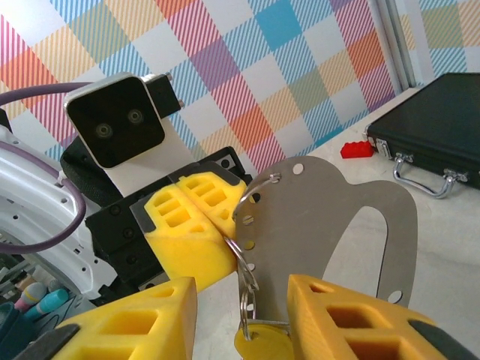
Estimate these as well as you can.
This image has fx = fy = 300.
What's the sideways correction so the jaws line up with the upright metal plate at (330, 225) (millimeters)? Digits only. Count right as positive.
33
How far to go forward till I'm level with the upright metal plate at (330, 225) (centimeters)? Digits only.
2
